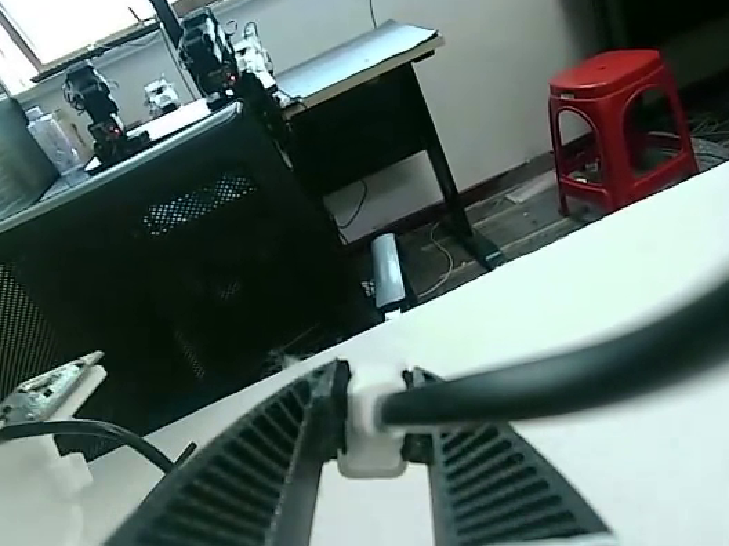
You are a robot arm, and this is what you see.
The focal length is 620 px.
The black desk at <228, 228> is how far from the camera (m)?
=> 0.546
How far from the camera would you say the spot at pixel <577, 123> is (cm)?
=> 188.5
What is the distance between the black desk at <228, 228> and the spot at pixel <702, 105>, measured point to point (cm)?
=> 195.4
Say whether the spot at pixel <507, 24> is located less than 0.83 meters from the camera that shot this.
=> Nope
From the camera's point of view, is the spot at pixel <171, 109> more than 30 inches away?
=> Yep
